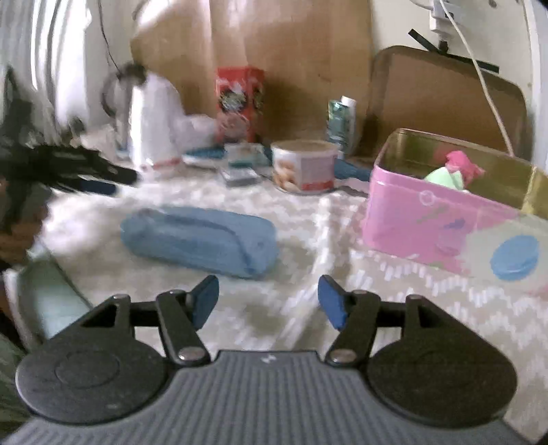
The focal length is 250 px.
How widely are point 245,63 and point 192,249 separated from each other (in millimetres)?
554

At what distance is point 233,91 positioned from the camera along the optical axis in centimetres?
49.3

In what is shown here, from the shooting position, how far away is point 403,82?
1.348ft

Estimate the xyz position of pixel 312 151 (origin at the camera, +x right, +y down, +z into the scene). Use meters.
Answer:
(0.053, -0.081, 0.290)

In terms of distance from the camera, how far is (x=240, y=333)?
14.4cm

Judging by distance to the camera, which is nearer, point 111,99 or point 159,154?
point 159,154

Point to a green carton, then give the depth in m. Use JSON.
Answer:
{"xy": [341, 120], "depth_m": 0.467}

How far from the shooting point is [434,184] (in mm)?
158

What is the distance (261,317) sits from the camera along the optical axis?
0.155m

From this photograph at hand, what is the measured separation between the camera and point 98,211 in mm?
287

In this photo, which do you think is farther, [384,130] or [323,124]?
[323,124]

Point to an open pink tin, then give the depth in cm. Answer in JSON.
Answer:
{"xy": [428, 219], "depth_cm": 16.9}

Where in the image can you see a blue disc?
(514, 258)

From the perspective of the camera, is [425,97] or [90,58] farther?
[90,58]

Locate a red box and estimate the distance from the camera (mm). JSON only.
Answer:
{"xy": [240, 99], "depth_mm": 497}

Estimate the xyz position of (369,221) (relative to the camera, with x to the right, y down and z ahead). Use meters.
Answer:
(0.087, 0.001, 0.209)

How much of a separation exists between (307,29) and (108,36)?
2.542 ft

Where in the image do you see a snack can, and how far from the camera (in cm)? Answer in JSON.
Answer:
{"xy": [303, 164], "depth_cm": 29.2}

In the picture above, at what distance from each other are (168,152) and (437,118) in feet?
1.666

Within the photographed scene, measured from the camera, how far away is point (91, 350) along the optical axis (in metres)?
0.047

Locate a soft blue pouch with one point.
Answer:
(199, 236)

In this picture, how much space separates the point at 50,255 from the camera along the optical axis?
0.670 ft

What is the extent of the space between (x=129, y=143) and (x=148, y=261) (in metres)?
0.276
